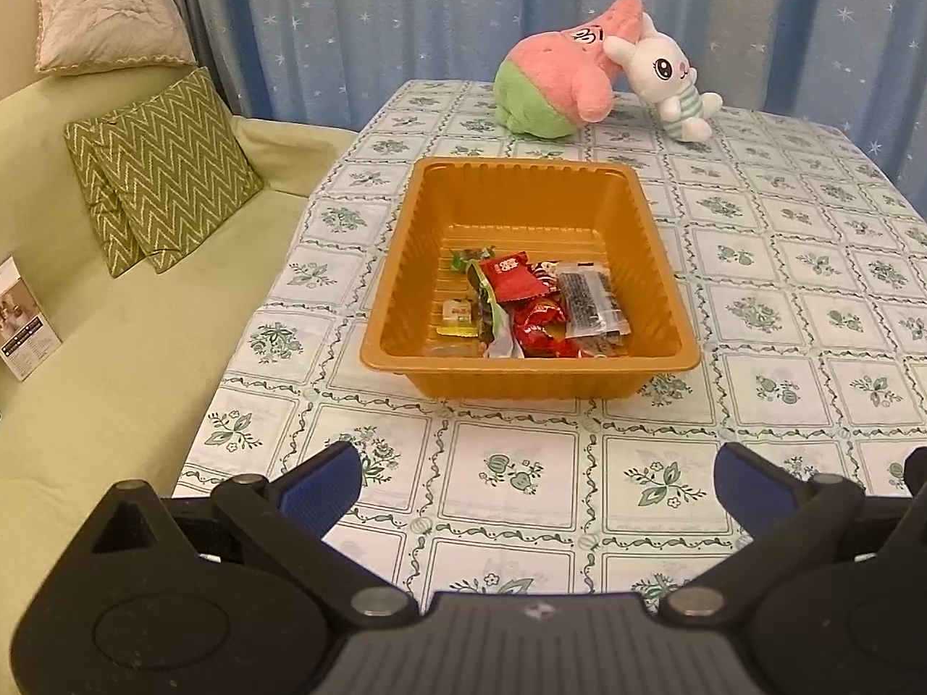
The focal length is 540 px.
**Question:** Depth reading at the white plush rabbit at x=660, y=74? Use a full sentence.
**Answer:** The white plush rabbit at x=660, y=74 sits 64.4 centimetres from the camera.

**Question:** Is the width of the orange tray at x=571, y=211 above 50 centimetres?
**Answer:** nope

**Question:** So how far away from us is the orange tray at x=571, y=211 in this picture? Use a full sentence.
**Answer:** Measured from the camera, the orange tray at x=571, y=211 is 53.3 centimetres away.

